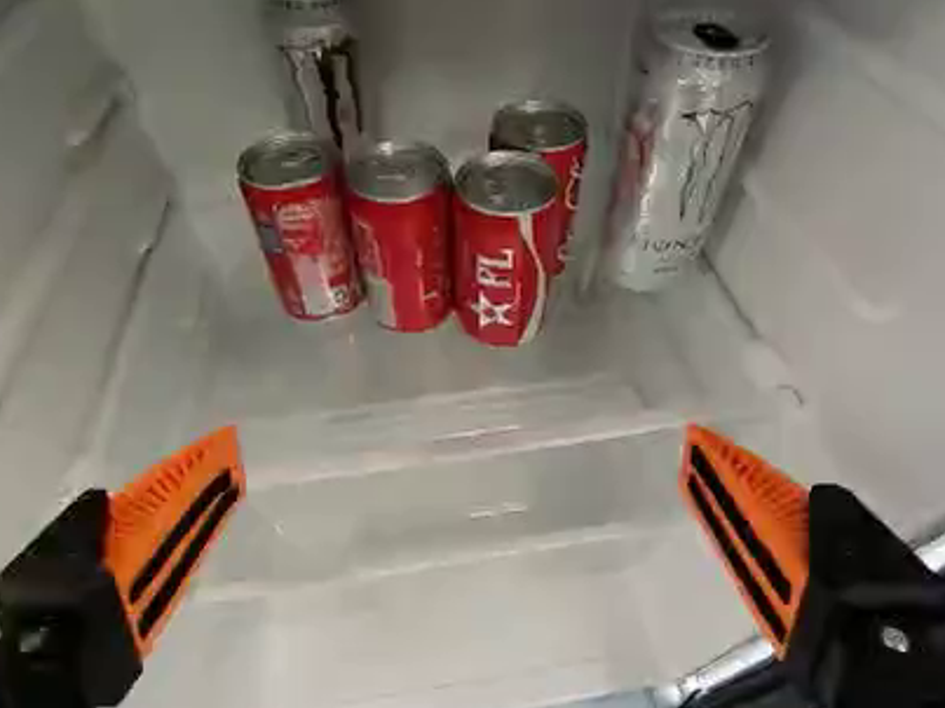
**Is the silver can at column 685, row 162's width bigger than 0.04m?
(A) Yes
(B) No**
(A)

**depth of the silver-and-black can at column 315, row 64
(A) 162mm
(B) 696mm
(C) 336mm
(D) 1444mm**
(C)

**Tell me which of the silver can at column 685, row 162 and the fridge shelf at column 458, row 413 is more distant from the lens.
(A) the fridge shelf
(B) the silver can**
(A)

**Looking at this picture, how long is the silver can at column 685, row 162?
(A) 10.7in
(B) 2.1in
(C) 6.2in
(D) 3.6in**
(C)

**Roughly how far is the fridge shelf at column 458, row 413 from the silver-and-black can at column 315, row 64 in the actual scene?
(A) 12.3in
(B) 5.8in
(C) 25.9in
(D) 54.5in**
(A)

